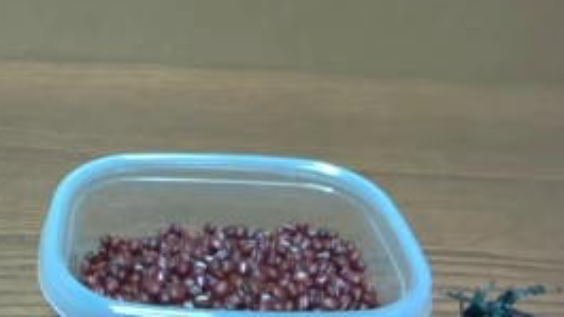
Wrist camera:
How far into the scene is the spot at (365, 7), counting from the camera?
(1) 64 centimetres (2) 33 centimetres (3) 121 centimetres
1
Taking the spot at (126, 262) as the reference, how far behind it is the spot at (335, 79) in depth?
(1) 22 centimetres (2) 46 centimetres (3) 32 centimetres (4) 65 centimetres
3
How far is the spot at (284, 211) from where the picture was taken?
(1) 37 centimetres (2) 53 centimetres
1
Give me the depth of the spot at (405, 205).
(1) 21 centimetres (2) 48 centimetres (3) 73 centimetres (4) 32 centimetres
2
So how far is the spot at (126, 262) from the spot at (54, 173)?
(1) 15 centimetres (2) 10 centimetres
1
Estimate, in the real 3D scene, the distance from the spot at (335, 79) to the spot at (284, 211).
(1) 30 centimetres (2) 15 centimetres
1
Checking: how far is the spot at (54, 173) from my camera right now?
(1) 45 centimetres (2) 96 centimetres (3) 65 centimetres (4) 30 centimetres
1
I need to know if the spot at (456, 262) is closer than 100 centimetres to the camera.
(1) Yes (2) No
1
